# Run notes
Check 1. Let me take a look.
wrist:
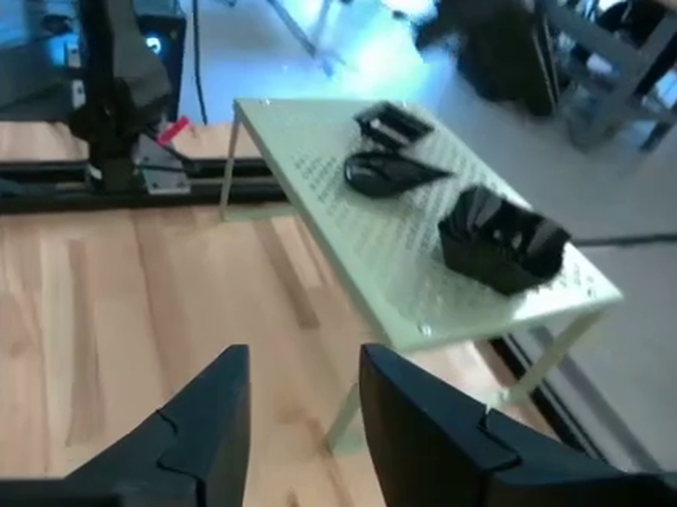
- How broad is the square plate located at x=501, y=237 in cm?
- 8.6 centimeters.
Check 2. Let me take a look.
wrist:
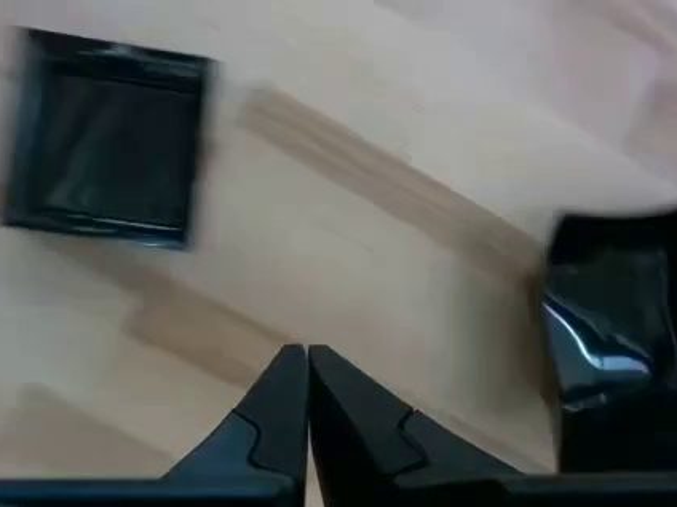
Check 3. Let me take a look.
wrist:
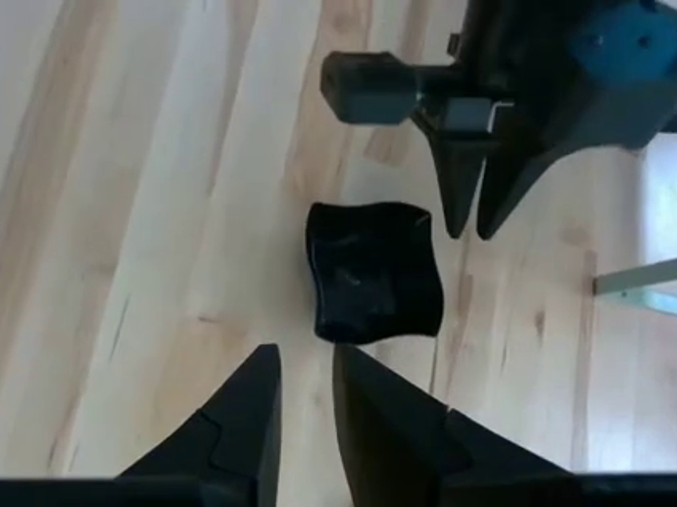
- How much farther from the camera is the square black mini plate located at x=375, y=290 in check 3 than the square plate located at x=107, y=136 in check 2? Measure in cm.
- 18.0 centimeters.
